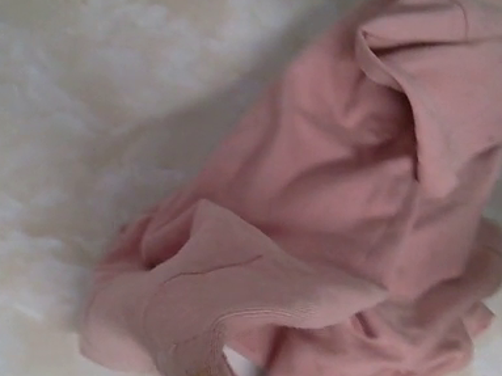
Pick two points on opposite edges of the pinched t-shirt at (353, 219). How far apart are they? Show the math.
Actual size ≈ 20.8 cm
Edges: (247, 114), (473, 339)
Size in the image = √((473 - 247)² + (339 - 114)²) = 319 px
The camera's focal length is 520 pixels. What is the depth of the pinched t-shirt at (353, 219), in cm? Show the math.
Distance = focal length × actual size / size in the image = 520 × 20.8 / 319 = 33.9 cm
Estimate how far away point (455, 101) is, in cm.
32.3
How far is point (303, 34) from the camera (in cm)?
37.1
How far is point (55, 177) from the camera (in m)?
0.337
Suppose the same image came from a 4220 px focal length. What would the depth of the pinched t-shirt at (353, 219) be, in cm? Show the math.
Distance = focal length × actual size / size in the image = 4220 × 20.8 / 319 = 275.2 cm
